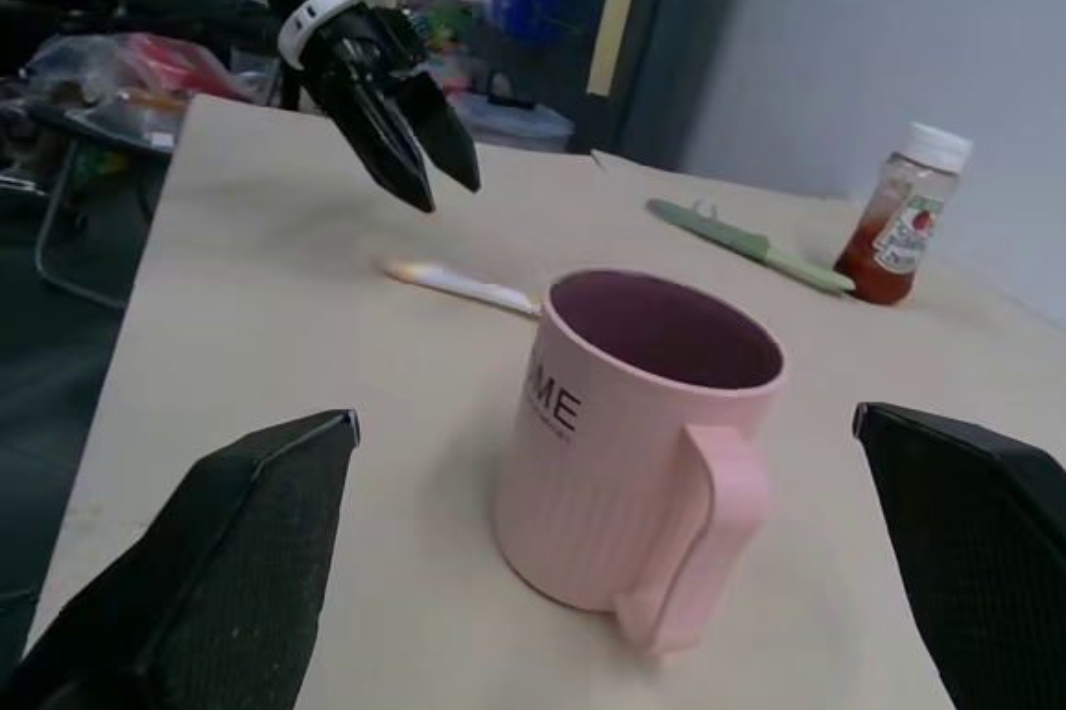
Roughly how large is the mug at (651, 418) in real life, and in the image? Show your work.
True size ≈ 11.7 cm
Edges: (603, 613), (685, 284)
Apparent size = √((685 - 603)² + (613 - 284)²) = 339 px
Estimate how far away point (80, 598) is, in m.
0.057
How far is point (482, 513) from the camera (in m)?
0.278
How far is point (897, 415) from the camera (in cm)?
9.4
